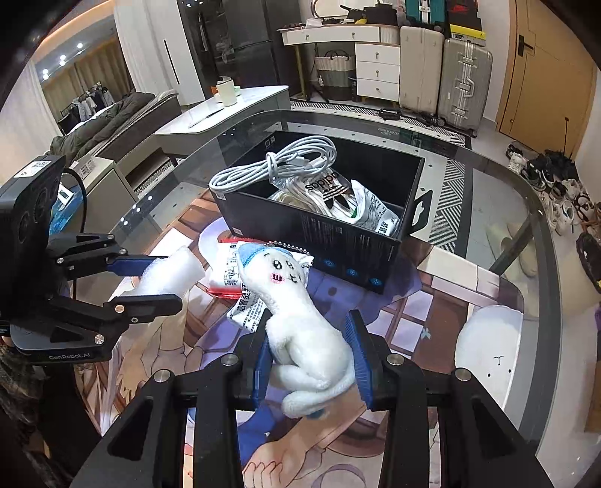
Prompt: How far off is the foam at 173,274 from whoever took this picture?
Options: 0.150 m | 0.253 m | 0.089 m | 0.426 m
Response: 0.150 m

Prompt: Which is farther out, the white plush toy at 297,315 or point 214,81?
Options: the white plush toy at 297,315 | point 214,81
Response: point 214,81

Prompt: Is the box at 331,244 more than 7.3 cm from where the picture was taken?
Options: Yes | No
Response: Yes

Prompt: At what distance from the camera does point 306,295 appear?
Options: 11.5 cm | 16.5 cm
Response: 11.5 cm

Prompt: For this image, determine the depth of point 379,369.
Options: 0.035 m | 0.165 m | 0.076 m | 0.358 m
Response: 0.076 m

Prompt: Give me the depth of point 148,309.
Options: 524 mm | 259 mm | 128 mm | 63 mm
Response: 128 mm

